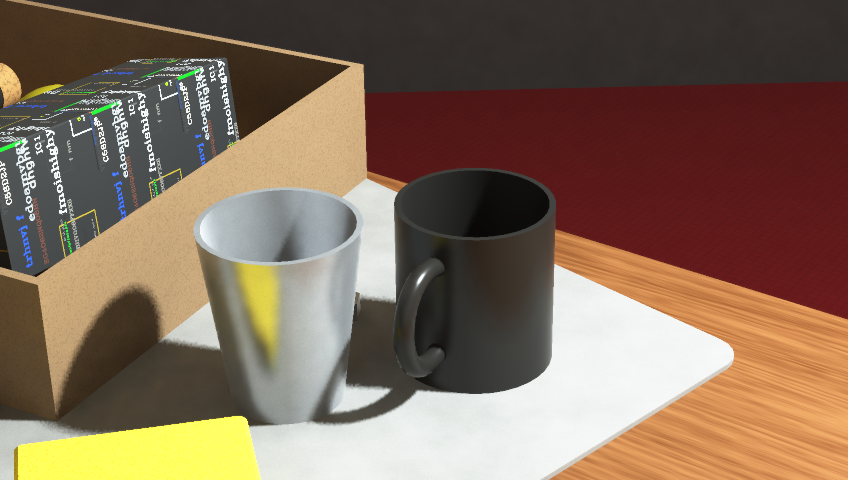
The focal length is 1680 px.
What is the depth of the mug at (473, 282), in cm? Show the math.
Physical size: about 11.5 cm
Edge pixels: (473, 393), (475, 168)
Size in pixels = sqrt((475 - 473)^2 + (393 - 168)^2) = 225 px
Depth = focal length * physical size / size in pixels = 1680 * 11.5 / 225 = 85.9 cm
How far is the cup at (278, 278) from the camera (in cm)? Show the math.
Physical size: about 11.3 cm
Edge pixels: (278, 188), (278, 423)
Size in pixels = 423 - 188 = 235 px
Depth = focal length * physical size / size in pixels = 1680 * 11.3 / 235 = 80.8 cm
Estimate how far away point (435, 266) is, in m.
0.78
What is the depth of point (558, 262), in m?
0.94
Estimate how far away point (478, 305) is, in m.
0.80
